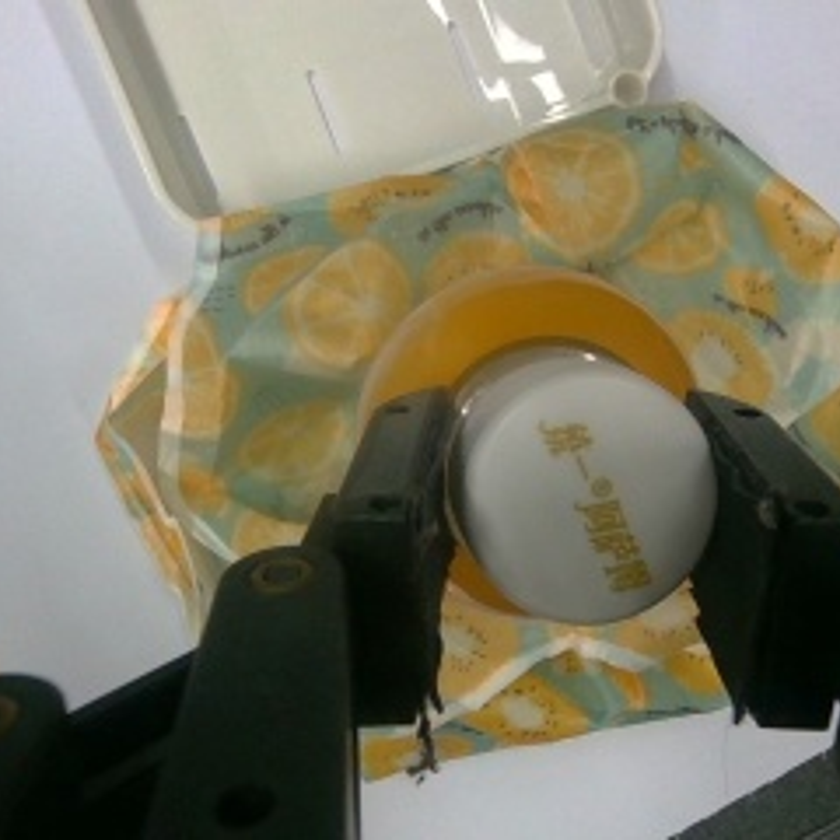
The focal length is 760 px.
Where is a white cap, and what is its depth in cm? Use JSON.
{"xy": [579, 470], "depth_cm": 9.1}
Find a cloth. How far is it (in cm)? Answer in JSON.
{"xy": [631, 197], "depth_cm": 27.7}
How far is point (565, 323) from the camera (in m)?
0.131
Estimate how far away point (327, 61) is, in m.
0.314
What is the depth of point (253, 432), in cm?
28.9
